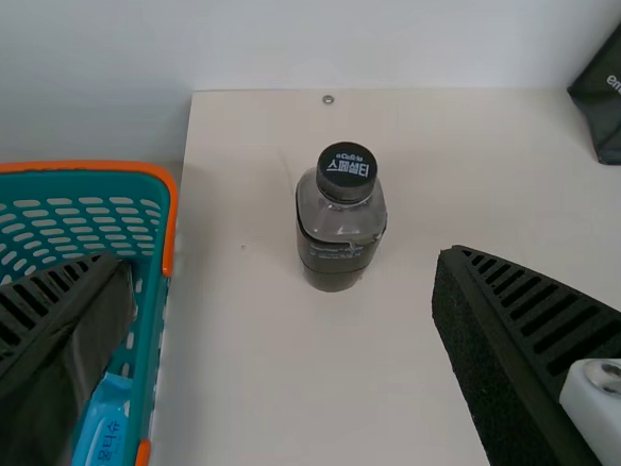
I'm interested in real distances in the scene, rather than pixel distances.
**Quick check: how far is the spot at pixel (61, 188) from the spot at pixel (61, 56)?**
15.5cm

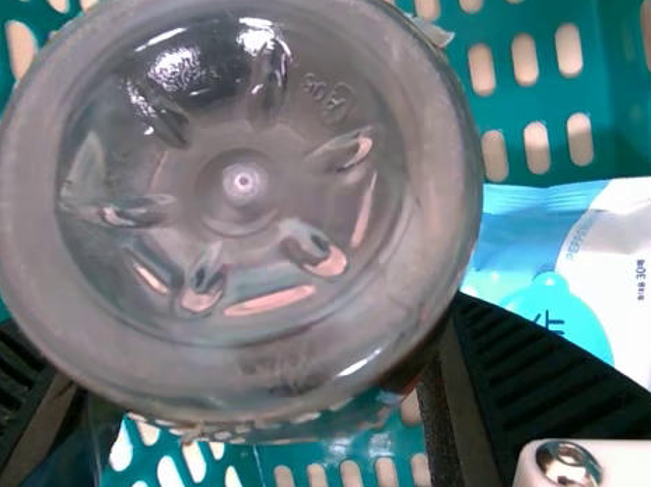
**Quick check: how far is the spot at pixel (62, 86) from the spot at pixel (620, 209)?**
19.3cm

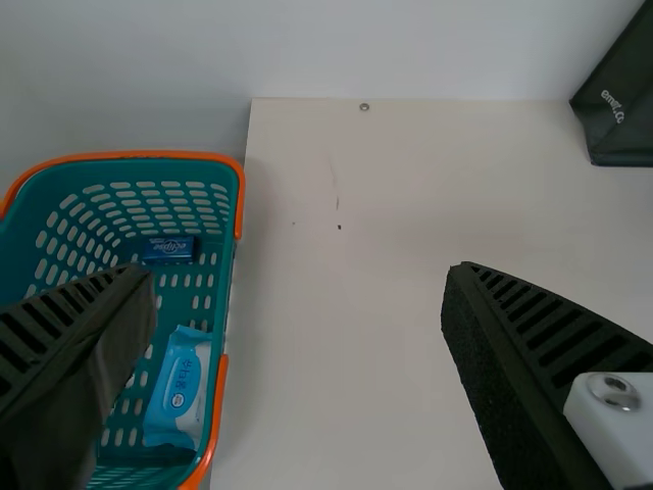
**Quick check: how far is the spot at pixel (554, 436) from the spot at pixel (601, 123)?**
61.4cm

